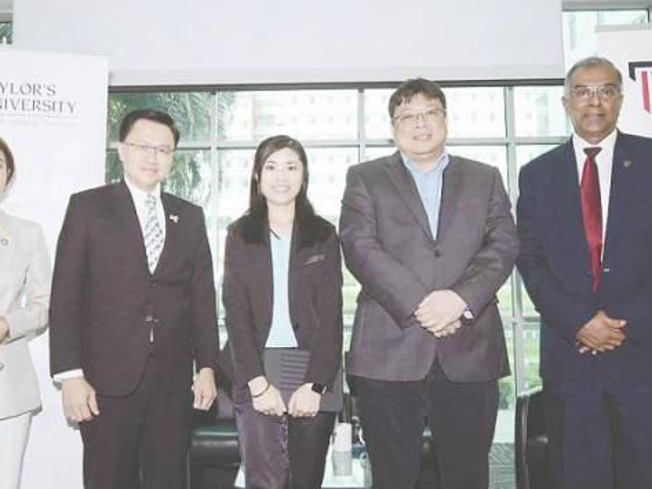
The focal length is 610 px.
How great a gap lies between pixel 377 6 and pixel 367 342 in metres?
2.03

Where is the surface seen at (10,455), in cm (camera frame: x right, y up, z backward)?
(-113, -75, -218)

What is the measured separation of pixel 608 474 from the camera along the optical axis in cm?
203

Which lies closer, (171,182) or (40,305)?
(40,305)

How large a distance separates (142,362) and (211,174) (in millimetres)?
3380

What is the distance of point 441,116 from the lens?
207 centimetres

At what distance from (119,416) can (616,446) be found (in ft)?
5.47

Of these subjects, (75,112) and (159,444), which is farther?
(75,112)

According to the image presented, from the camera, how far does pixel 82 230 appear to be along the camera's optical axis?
2061mm

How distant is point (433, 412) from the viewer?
1.95m

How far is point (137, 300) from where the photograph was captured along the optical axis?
6.70ft

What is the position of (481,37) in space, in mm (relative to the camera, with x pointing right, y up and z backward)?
(814, 1081, -3167)

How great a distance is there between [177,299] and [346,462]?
1.12 meters

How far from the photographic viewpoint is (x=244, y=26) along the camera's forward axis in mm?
3240

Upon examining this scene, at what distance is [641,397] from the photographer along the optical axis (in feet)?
6.61

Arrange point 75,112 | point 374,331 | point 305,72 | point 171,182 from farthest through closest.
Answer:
point 171,182, point 305,72, point 75,112, point 374,331

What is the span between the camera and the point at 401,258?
1.99 metres

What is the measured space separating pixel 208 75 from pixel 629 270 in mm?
2251

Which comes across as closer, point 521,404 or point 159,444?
point 159,444

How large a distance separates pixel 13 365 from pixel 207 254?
81 centimetres

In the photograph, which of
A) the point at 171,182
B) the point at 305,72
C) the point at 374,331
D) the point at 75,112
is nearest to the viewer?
the point at 374,331

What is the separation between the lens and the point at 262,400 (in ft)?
6.30

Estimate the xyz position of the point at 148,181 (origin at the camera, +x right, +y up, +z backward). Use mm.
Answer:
(-637, 227, -2175)
